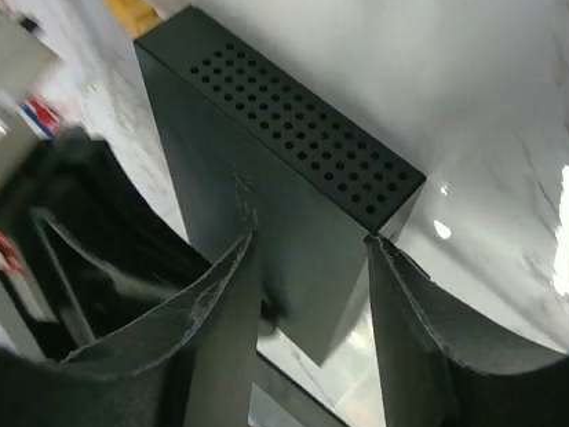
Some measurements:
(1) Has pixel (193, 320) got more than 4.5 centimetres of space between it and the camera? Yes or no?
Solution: yes
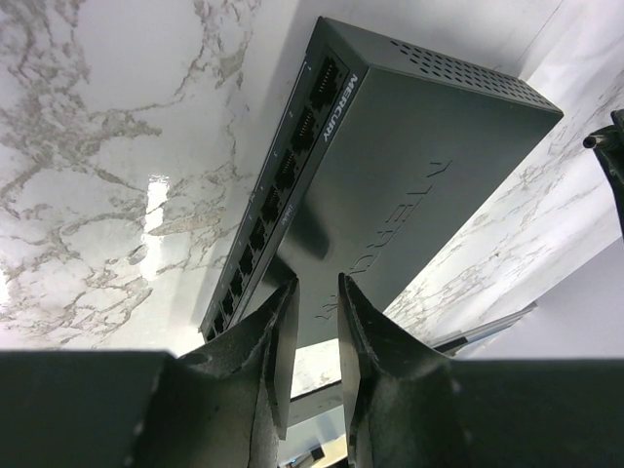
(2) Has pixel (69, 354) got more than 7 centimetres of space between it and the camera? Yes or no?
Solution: no
